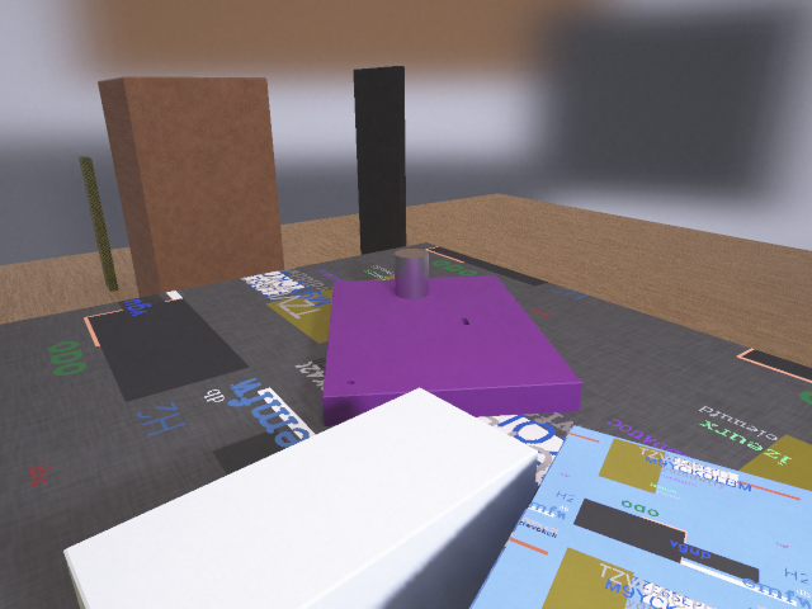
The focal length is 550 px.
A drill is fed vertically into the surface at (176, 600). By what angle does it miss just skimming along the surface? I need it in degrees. 90 degrees
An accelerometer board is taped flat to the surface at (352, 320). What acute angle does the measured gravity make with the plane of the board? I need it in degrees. 90 degrees
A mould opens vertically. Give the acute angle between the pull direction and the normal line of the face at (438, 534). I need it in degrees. 90 degrees
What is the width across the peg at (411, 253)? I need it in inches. 1.1 inches
